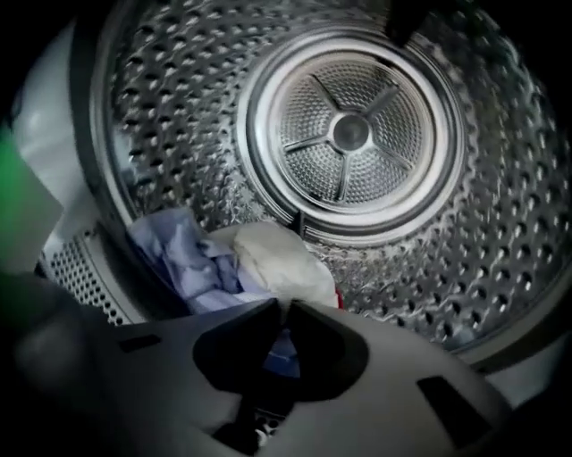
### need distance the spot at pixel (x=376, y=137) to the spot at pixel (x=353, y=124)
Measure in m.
0.067

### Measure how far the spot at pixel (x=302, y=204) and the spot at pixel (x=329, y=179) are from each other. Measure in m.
0.103

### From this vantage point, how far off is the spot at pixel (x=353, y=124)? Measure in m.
0.259

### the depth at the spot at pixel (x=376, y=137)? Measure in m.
0.257

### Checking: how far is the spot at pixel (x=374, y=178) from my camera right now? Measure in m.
0.302

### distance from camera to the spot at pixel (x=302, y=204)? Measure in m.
0.379

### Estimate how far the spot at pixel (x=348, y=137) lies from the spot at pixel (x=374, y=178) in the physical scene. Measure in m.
0.125

